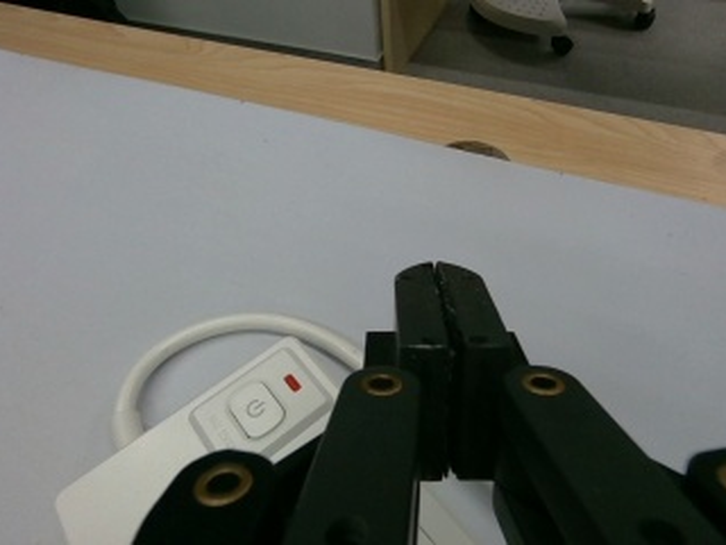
[request] How distant is pixel 187,169 from the power strip at 137,484?
[reply] 18.3 cm
[request] Looking from the camera, how much further away is pixel 187,169 than the power strip at 137,484?
[reply] 13.4 cm
[request] How far does the camera sit from pixel 121,69?
[reply] 40.2 cm
[request] Depth estimate for pixel 130,432, please.
[reply] 17.5 cm
[request] Find out if pixel 534,141 is farther than 20 cm from the camera
Reply YES or NO.
[reply] YES
[request] Taking depth into account, what's the distance between pixel 121,69 and pixel 130,432?
[reply] 33.4 cm
